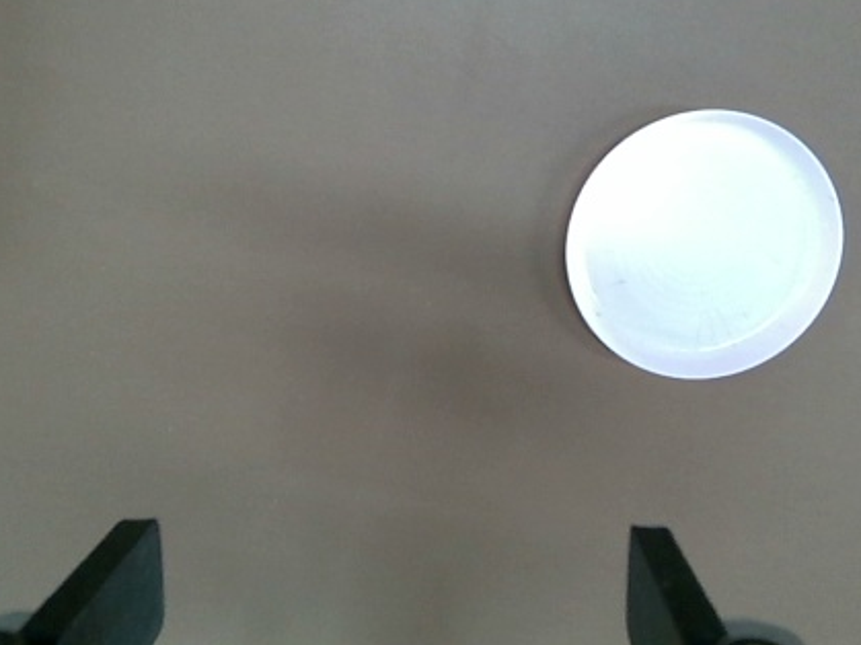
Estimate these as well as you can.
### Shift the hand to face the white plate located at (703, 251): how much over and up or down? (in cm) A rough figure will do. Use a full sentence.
Before approaching the white plate located at (703, 251), the arm must first move 19 cm right and 2 cm up.

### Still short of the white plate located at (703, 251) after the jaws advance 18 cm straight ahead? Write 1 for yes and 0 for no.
1

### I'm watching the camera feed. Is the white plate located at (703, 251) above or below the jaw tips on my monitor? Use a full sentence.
The white plate located at (703, 251) appears above the jaw tips in the image.

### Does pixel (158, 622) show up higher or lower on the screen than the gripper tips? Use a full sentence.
Pixel (158, 622) is lower in the image.

